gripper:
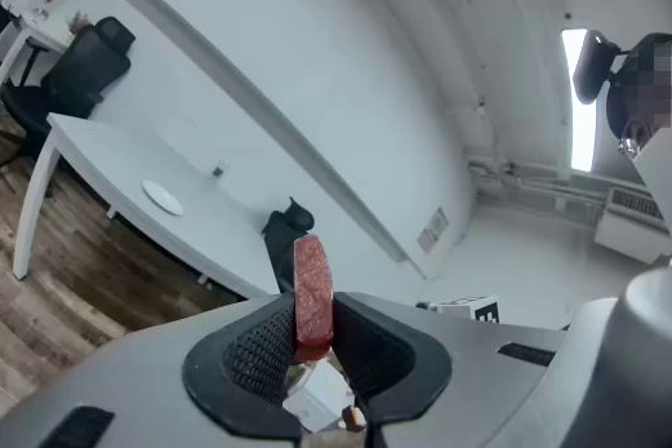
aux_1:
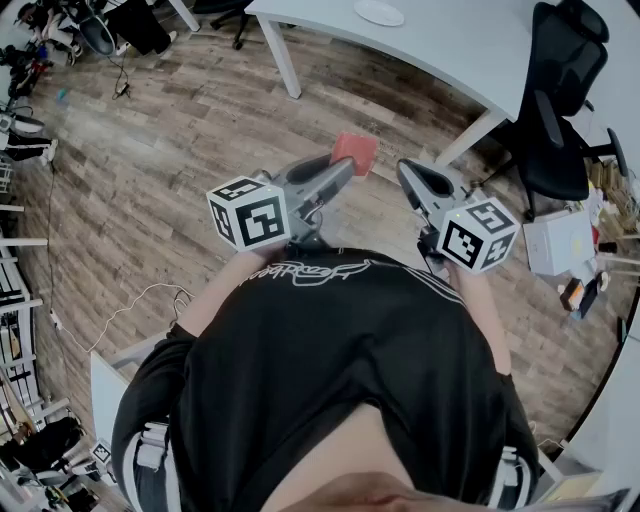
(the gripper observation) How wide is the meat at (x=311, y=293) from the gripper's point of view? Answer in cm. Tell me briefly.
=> The meat at (x=311, y=293) measures 2.1cm across.
